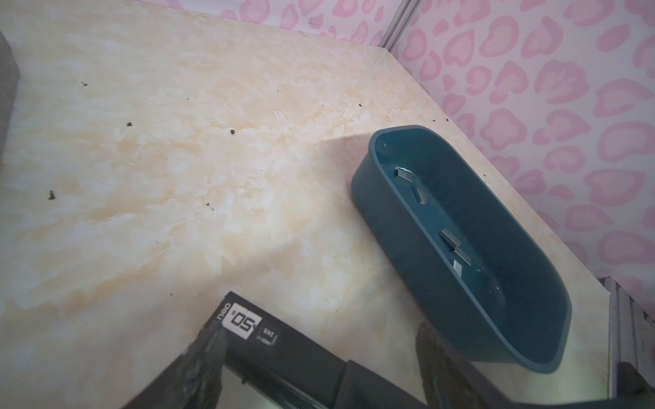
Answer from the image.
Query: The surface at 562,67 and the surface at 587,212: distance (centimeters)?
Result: Approximately 28.0 cm.
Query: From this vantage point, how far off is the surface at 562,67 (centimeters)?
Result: Approximately 45.1 cm.
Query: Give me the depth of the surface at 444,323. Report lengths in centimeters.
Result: Approximately 20.4 cm.
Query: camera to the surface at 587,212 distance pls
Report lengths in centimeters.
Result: Approximately 47.5 cm.
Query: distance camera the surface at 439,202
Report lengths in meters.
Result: Approximately 0.329 m.
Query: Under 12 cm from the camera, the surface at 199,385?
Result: Yes.
